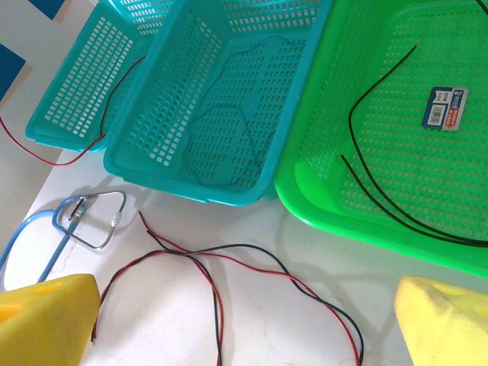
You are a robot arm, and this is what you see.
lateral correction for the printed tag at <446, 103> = right
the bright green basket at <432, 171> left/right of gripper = right
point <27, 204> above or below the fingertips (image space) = above
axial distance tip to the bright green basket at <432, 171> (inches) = 9
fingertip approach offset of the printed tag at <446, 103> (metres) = 0.27
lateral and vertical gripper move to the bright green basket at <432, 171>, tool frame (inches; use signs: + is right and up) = [8, -2]
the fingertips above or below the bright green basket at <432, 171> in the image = below
